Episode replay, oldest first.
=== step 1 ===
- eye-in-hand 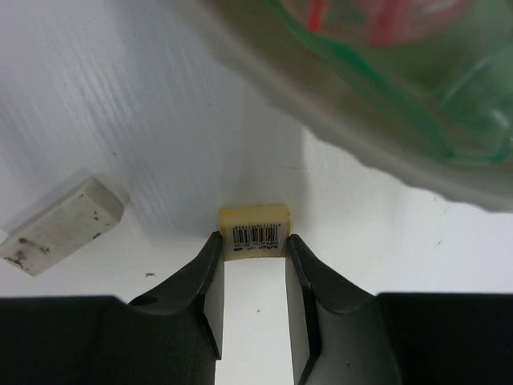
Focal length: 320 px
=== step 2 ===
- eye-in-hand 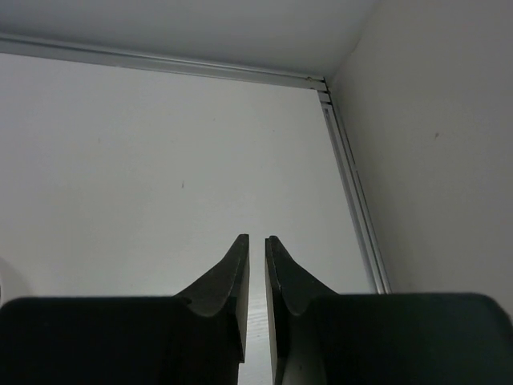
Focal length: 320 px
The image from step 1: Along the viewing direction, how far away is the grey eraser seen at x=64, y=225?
approx. 12.9 centimetres
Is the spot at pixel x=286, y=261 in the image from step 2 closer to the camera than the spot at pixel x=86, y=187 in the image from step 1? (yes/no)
yes
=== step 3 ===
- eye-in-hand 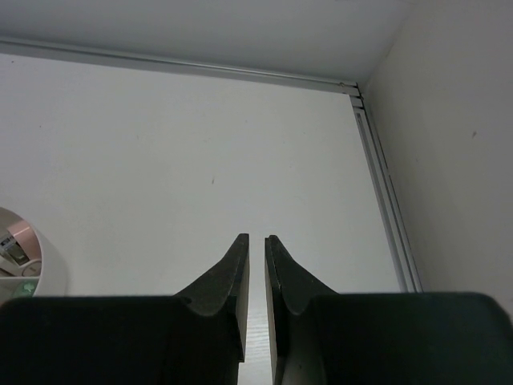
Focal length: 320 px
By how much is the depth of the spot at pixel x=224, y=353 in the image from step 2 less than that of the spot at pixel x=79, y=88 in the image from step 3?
43.0 centimetres
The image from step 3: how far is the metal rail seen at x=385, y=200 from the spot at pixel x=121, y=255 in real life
approx. 41.8 centimetres
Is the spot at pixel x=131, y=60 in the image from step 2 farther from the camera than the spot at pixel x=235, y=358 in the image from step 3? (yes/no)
yes
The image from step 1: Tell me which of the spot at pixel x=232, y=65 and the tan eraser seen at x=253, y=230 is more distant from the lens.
the tan eraser seen at x=253, y=230
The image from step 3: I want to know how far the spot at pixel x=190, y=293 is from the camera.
approx. 8.0 centimetres
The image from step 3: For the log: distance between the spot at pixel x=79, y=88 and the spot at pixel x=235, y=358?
approx. 54.1 centimetres
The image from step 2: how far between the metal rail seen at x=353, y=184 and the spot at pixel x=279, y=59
approx. 29.4 centimetres
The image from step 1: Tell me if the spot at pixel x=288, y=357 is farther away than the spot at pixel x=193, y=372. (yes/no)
yes
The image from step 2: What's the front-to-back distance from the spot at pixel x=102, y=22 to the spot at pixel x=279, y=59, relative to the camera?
approx. 12.5 centimetres
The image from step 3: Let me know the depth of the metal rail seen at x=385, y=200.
approx. 53.6 centimetres
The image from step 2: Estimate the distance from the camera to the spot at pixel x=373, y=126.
approx. 57.9 centimetres
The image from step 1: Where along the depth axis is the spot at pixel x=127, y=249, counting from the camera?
approx. 15.1 centimetres
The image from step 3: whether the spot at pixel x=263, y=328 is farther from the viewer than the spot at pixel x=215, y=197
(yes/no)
no
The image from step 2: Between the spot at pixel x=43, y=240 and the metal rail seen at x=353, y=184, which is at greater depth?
the metal rail seen at x=353, y=184
